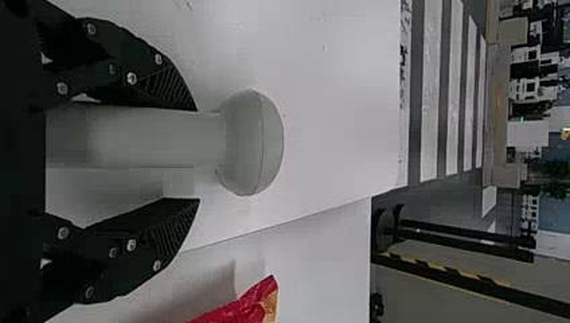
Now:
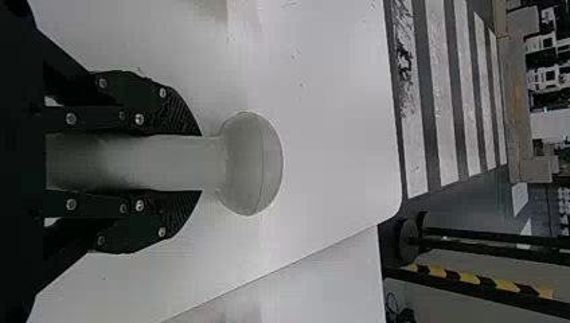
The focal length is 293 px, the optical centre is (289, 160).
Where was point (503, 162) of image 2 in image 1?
[478, 165]
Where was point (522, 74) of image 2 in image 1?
[505, 83]
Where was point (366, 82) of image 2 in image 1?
[378, 59]
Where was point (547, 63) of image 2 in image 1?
[529, 75]
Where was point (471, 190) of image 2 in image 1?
[446, 188]
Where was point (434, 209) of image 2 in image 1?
[411, 203]
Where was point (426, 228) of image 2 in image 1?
[402, 220]
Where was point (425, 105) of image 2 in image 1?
[414, 101]
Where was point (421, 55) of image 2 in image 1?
[415, 52]
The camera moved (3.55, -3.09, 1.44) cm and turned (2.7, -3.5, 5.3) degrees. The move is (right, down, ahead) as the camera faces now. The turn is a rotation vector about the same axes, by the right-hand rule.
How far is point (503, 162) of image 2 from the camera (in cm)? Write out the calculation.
Match in image 1: (478, 165)
Lens distortion: small
Without the rotation = (478, 165) rotated by (-2.7, 3.5, -5.3) degrees = (505, 160)
Parallax in x = 505 - 503 = 2 px, too small to triangulate
Depth ≈ 484.6 cm
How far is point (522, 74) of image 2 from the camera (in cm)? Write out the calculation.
Match in image 1: (505, 83)
Lens distortion: small
Without the rotation = (505, 83) rotated by (-2.7, 3.5, -5.3) degrees = (523, 73)
Parallax in x = 523 - 522 = 1 px, too small to triangulate
Depth ≈ 606.0 cm
